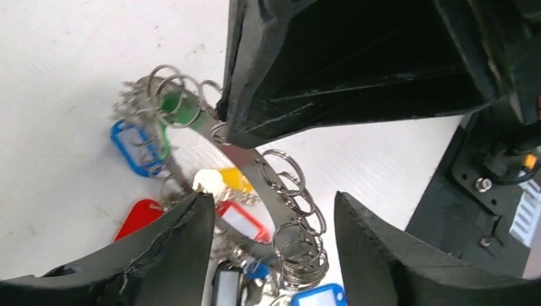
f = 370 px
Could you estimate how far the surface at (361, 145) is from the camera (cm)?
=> 33.9
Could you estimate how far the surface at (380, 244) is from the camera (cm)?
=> 8.7
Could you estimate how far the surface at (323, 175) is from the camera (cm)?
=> 32.1
